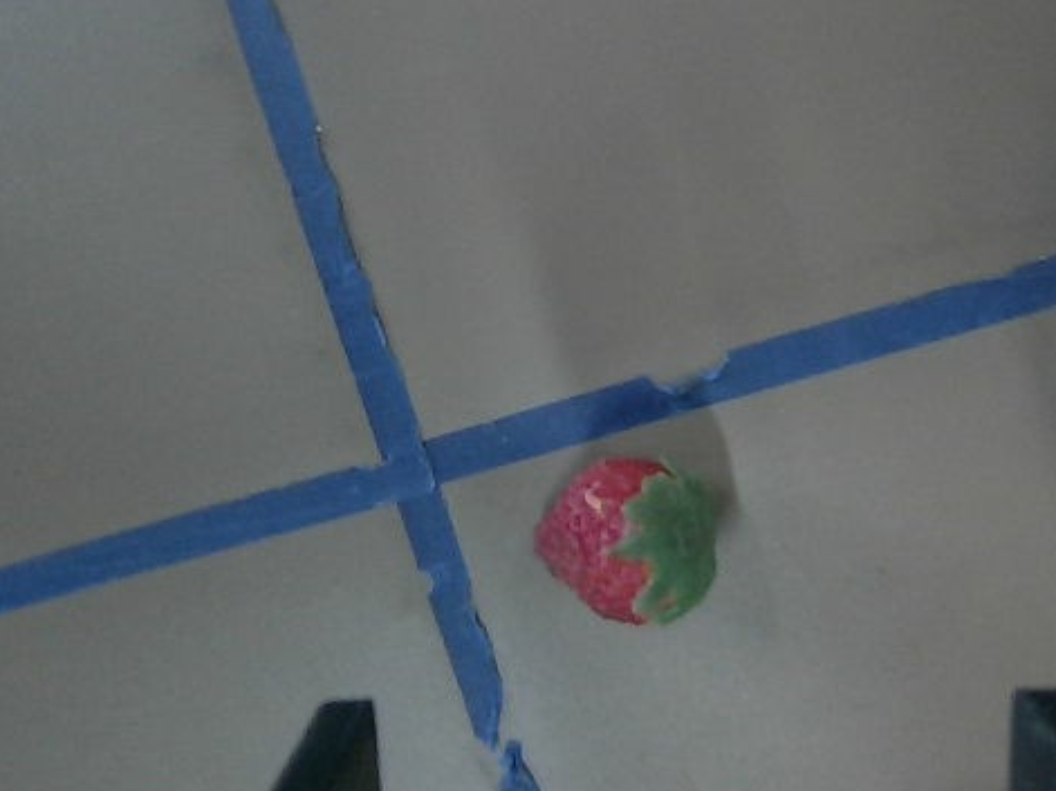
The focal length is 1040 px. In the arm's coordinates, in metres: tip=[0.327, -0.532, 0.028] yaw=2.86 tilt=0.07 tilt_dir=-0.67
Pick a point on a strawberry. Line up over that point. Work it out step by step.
Strawberry: at (628, 536)
Where the gripper would land: (686, 595)
Error right in the image ≈ -0.010 m
Error up in the image ≈ 0.021 m
Image right, in the arm's axes = (cos(yaw), sin(yaw)) = (cos(2.86), sin(2.86)) = (-0.961, 0.278)
Image up, in the arm's axes = (-sin(yaw), cos(yaw)) = (-0.278, -0.961)
Move = error right × image right + error up × image up = -0.010 × (-0.961, 0.278) + 0.021 × (-0.278, -0.961) = (0.004, -0.023) m
New position = tip + move = (0.327, -0.532) + (0.004, -0.023) = (0.331, -0.555) m
Distance to move = √(0.004² + (-0.023)²) = 0.023 m
Lined up before moving (within 0.02 m)? 0.023 ≥ 0.02, so no
